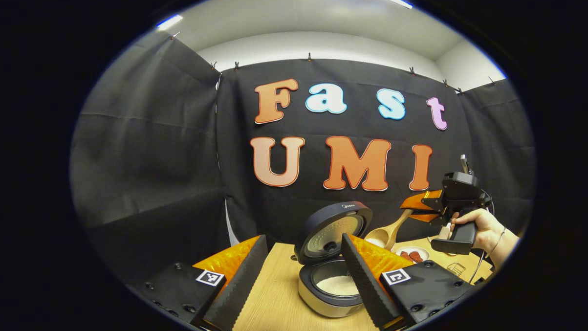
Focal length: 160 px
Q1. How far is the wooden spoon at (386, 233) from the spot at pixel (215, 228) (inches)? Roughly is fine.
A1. around 34 inches

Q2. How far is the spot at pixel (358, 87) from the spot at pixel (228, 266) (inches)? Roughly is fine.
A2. around 38 inches

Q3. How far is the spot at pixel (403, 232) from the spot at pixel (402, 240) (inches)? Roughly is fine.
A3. around 3 inches

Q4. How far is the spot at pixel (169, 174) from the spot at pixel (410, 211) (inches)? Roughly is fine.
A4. around 33 inches

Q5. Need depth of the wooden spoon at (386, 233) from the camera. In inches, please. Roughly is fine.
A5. around 11 inches

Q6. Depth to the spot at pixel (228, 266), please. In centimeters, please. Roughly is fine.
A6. around 8 centimeters

